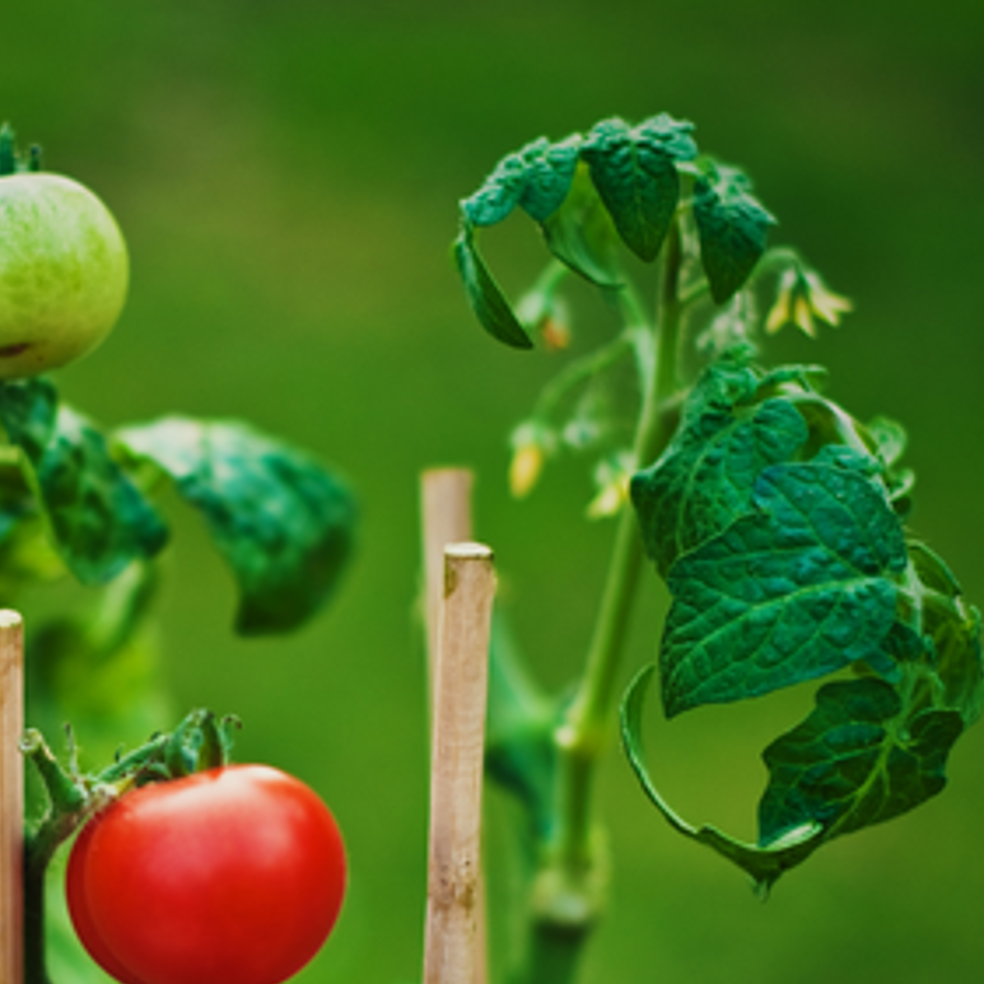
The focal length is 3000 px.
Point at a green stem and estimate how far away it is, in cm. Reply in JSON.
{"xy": [576, 765], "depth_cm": 44.2}
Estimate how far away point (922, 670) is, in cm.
35.2
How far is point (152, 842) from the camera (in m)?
0.36
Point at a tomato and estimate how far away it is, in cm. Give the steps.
Position in the image: (208, 884)
Opposite edges: (71, 915), (341, 852)
Size in the image = √((341 - 71)² + (915 - 852)²) = 277 px
Physical size ≈ 3.4 cm
Distance from the camera = focal length × physical size / size in the image = 3000 × 3.4 / 277 = 36.8 cm
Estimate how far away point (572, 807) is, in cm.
44.9
